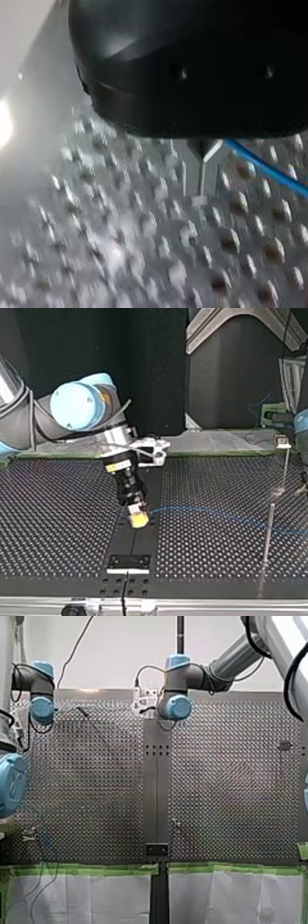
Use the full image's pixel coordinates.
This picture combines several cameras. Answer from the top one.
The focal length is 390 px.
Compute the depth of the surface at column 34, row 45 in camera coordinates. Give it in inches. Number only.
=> 10.9
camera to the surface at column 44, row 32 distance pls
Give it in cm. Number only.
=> 28.0
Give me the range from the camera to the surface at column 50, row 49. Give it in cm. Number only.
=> 27.3
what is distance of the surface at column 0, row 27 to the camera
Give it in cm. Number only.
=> 29.3
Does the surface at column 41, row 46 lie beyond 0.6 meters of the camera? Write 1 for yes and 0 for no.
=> 0
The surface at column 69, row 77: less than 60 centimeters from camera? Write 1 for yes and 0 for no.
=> 1
